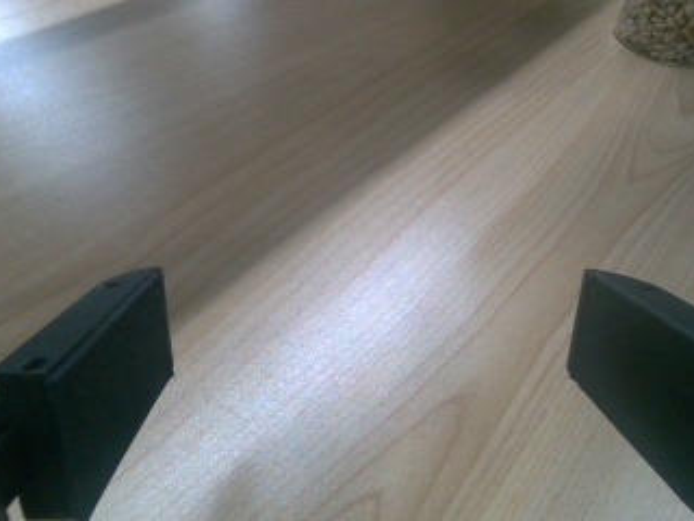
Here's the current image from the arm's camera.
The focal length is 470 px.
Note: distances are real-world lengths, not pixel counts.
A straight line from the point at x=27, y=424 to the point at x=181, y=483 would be three inches long.
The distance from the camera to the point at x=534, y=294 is seven inches.
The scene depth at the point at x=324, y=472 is five inches.
